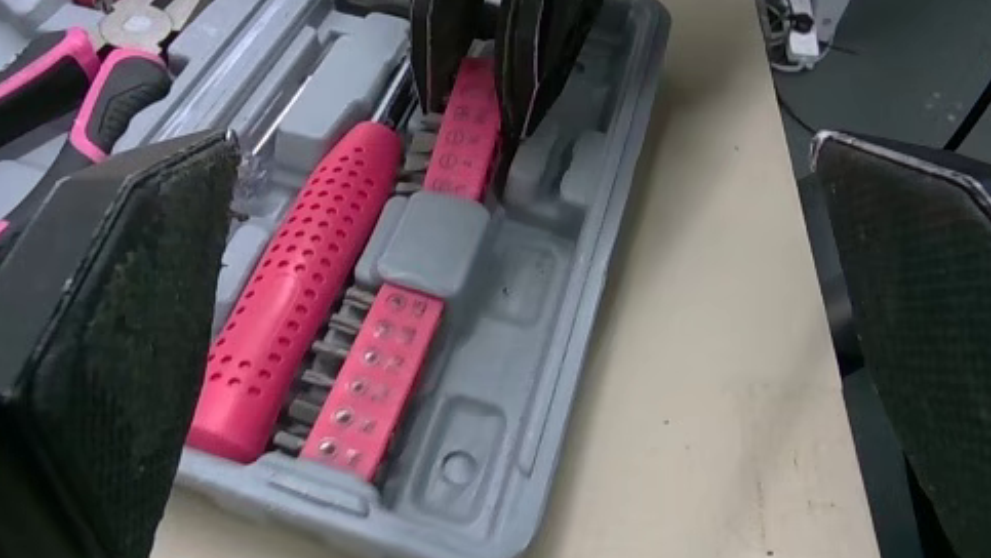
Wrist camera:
| the pink studded grip near x=314, y=249_width (metres) | 0.020 |
| more distant: the pink studded grip near x=314, y=249 or the pliers near x=109, y=66 | pliers |
